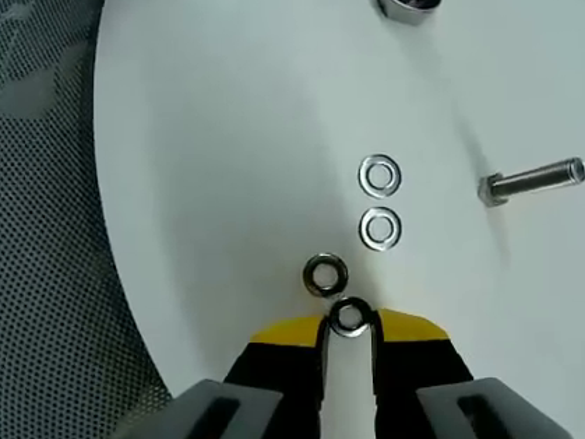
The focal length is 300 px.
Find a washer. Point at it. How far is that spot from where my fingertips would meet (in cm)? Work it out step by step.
Where the fingertips would meet: pixel (360, 304), depth ≈ 12.8 cm
Washer: pixel (377, 192), depth ≈ 13.4 cm
Ahead = object depth - fingertip depth = 13.4 - 12.8 = 0.6 cm
Right of the fingertips ≈ 0.8 cm
Down from the fingertips ≈ -5.2 cm
Total distance = √(ahead² + right² + down²) = √(0.6² + 0.8² + (-5.2)²) = 5.3 cm
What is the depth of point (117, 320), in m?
0.12
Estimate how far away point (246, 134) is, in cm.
13.4
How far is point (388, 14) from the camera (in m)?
0.15
